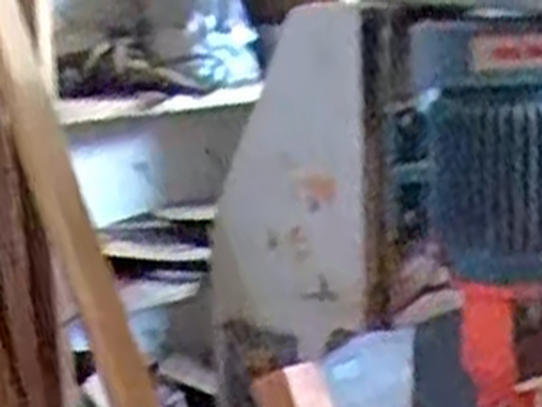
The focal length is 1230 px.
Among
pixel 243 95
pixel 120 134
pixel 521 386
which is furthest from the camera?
pixel 243 95

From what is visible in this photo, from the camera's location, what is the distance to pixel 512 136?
117.6cm

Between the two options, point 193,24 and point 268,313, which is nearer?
point 268,313

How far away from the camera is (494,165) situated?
1.193 metres

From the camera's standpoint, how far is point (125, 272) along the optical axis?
161.6cm

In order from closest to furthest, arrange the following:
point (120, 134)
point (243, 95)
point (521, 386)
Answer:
point (521, 386)
point (120, 134)
point (243, 95)

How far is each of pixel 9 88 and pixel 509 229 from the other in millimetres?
656

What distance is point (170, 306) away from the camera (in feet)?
5.611

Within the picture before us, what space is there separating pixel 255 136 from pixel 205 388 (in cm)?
48.1

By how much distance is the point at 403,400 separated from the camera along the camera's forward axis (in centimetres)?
149.0

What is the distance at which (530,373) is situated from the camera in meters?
1.314

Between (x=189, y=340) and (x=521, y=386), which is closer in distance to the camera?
(x=521, y=386)

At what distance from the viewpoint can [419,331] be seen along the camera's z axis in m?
1.483

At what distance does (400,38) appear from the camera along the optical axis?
1211 mm

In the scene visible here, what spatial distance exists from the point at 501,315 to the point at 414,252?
0.353 feet

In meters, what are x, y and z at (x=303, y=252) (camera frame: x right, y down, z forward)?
(0.036, 0.053, 1.335)

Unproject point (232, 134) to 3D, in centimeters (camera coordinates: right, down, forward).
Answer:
(-5.9, -10.6, 189.8)

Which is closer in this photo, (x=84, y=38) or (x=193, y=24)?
(x=193, y=24)

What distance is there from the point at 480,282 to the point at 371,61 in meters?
0.245

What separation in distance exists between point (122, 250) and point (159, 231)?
69 millimetres

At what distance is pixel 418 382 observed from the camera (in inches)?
59.37

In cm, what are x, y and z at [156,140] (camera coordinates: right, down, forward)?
(-16.2, -8.9, 172.6)

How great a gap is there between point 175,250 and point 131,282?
94mm
